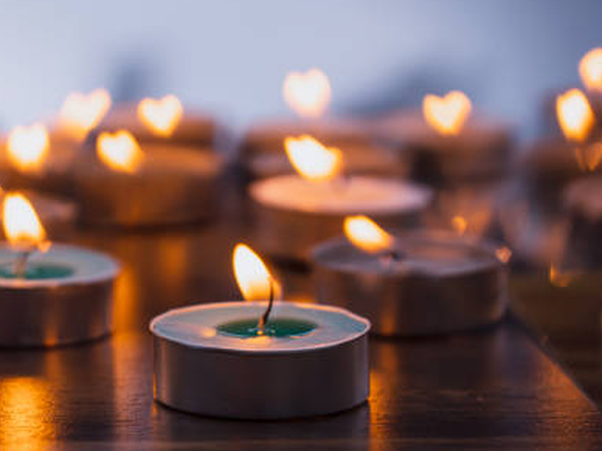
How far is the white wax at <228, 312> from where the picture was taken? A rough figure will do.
Roughly 39cm.
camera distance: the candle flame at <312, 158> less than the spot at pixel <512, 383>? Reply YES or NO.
NO.
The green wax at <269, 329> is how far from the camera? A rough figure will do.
Roughly 38cm.
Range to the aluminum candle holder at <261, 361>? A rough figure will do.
36cm or so.
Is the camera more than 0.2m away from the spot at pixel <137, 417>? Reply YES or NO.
YES.
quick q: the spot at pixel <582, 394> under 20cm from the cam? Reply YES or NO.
NO.
